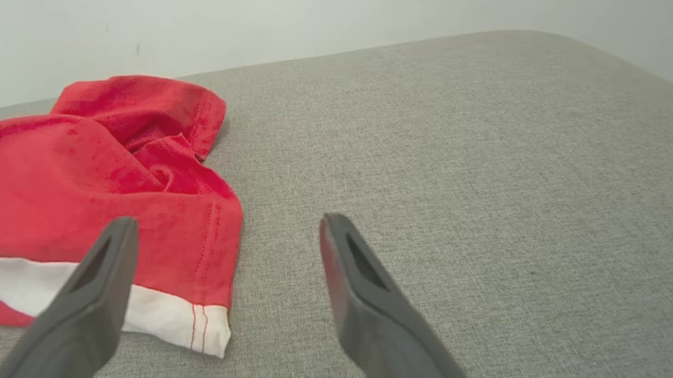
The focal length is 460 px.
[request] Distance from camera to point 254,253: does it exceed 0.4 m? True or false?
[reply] False.
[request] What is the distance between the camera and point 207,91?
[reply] 0.323 m.
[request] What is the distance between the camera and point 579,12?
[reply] 0.726 m.
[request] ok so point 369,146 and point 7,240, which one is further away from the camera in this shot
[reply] Point 369,146.
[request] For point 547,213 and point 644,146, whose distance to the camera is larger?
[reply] Point 644,146.
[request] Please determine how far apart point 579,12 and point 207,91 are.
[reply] 0.614 m.
